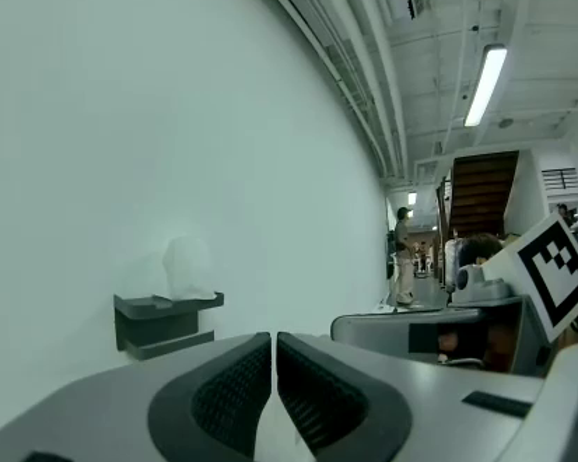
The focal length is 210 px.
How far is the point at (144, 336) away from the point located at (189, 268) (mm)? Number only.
146
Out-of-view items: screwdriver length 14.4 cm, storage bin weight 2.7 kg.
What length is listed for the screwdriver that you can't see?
14.4 cm
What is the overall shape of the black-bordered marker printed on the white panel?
Square
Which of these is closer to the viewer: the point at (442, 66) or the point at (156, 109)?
point at (156, 109)
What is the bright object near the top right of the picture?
It is a long light fixture on the ceiling.
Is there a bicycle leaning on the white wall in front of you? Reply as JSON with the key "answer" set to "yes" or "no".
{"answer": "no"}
